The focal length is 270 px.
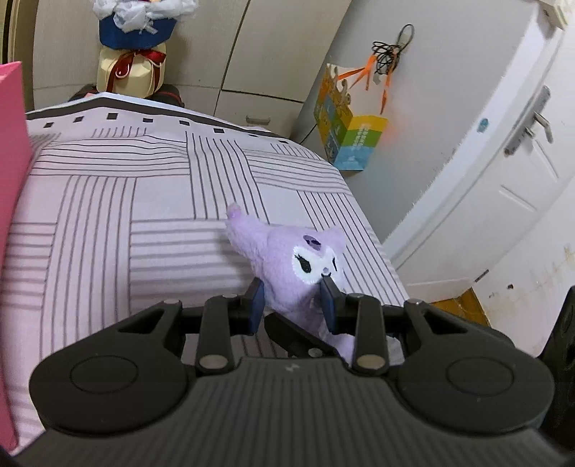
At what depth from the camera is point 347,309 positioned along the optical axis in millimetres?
106

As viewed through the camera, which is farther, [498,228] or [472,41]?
[498,228]

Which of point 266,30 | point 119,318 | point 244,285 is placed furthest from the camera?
point 266,30

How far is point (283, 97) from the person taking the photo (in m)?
0.96

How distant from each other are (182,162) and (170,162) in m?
0.01

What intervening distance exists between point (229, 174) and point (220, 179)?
0.02 m

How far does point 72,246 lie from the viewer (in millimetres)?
159

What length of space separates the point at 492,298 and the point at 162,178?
160.9 cm

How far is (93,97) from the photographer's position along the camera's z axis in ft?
0.99

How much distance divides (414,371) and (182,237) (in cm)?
19.6

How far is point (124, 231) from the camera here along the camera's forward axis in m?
0.19

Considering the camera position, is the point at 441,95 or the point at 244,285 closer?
the point at 244,285

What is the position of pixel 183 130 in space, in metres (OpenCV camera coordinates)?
(-0.143, -0.123, 0.327)

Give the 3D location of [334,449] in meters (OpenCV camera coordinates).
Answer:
(0.008, 0.041, 0.034)

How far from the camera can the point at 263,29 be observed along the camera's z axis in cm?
71.8

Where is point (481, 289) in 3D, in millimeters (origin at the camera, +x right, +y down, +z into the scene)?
(1092, 389, 1212)

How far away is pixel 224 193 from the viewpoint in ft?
0.85

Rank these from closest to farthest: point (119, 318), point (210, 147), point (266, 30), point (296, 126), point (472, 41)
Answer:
1. point (119, 318)
2. point (210, 147)
3. point (472, 41)
4. point (266, 30)
5. point (296, 126)

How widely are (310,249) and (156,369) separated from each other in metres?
0.12

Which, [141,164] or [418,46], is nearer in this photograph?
[141,164]

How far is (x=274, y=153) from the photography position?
36.8cm

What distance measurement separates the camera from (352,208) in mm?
341

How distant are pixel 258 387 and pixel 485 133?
2.056 feet
